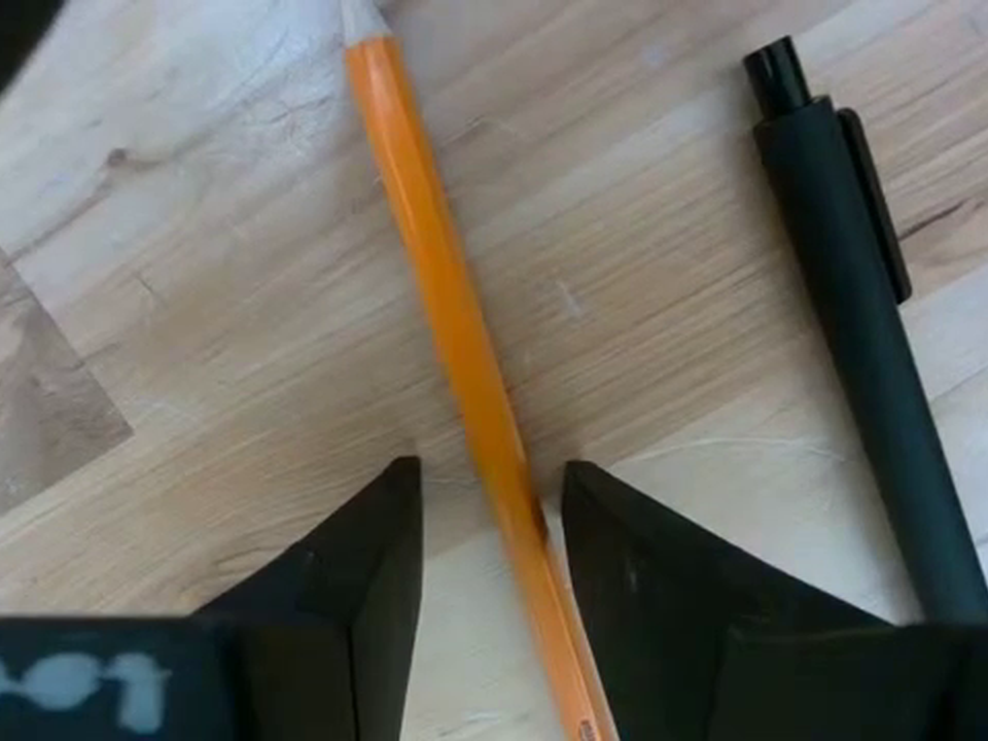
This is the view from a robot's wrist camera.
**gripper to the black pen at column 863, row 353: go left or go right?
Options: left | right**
right

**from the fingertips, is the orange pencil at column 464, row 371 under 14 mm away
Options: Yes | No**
No

